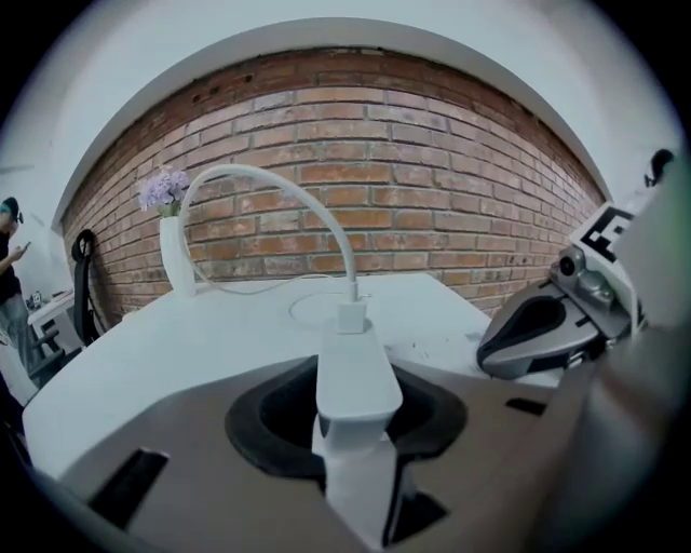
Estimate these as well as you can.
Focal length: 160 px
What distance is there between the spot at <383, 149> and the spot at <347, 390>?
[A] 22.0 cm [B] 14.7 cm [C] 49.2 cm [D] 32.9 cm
[C]
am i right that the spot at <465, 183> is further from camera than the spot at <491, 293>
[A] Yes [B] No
[B]
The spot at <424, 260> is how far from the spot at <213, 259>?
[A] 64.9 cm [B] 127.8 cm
[A]
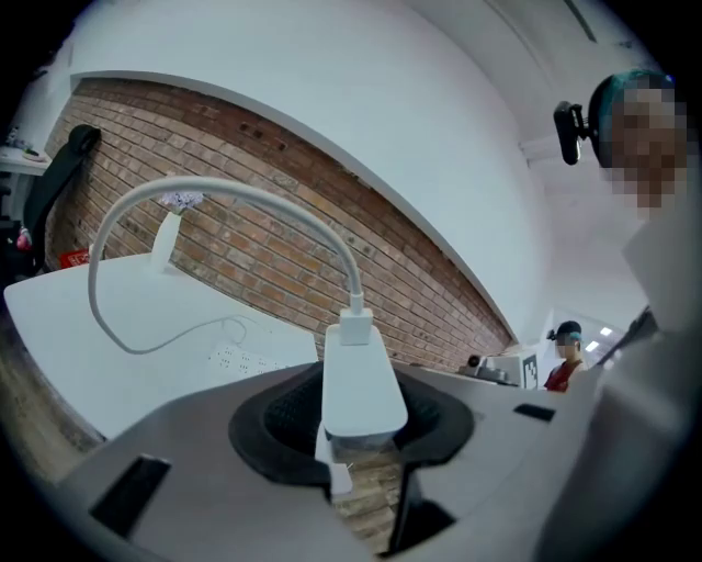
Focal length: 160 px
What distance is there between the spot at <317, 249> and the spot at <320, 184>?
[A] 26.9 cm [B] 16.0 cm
[A]
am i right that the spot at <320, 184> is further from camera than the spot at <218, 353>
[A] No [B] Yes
[B]
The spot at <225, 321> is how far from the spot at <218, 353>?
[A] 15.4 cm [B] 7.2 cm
[A]
